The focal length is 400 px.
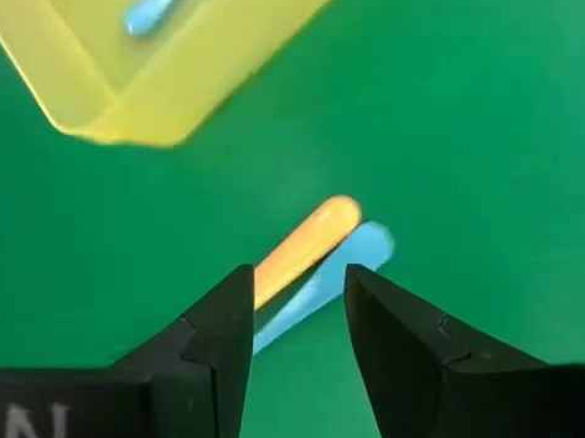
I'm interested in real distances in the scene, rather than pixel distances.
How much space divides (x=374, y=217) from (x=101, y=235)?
0.156m

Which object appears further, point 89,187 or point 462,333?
point 89,187

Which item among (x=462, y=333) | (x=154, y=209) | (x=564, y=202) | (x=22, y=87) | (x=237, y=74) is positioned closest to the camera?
(x=462, y=333)

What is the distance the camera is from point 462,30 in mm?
187

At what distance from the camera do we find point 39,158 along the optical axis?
246mm

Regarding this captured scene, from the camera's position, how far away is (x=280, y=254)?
0.194 meters

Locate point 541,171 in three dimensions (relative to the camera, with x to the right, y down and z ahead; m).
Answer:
(0.105, -0.020, 0.175)

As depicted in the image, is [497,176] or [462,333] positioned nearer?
[462,333]

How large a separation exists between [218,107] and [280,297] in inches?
4.17

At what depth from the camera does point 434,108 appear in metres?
0.187

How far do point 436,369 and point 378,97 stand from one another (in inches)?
6.10

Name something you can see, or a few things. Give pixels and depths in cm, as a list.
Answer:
- orange-handled spoon [303, 248]: 19.0 cm
- light blue-handled spoon [353, 254]: 18.7 cm

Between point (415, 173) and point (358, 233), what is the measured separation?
0.038m

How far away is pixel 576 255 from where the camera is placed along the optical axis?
17.0 cm

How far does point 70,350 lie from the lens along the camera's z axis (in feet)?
0.757

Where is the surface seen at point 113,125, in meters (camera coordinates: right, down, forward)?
(-0.076, -0.039, 0.165)

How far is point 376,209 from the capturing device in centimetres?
19.1

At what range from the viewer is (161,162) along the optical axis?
0.730 feet
